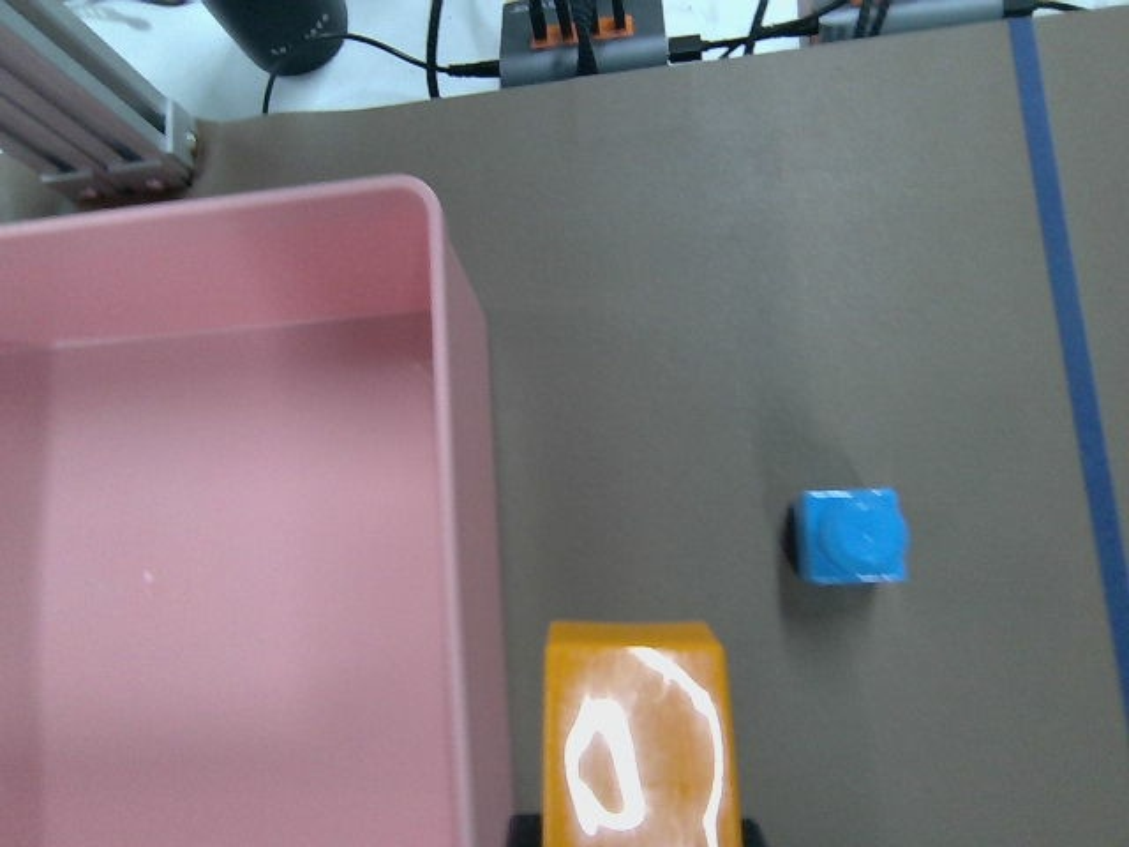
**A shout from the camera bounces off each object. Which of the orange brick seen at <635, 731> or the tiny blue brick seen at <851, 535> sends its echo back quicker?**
The orange brick

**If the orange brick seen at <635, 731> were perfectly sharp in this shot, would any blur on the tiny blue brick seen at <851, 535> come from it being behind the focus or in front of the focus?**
Behind the focus

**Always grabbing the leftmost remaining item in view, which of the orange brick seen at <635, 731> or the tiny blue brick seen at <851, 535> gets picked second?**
The tiny blue brick

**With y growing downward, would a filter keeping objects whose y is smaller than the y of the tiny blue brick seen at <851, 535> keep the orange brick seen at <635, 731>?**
No

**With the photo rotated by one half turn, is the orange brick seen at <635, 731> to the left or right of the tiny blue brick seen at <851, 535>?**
Right

